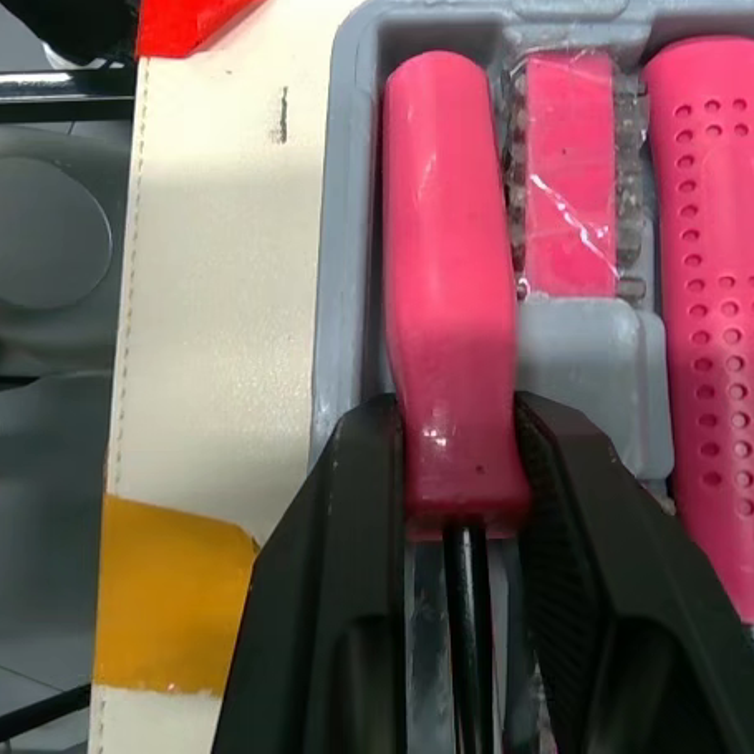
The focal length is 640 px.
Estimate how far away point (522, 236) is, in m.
0.11
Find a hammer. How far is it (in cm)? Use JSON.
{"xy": [720, 259], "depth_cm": 10.3}
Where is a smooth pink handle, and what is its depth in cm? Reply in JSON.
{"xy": [444, 242], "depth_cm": 10.0}
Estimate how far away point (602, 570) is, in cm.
6.1
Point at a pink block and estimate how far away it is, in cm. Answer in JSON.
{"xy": [572, 158], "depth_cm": 10.9}
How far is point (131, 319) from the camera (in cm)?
12.8
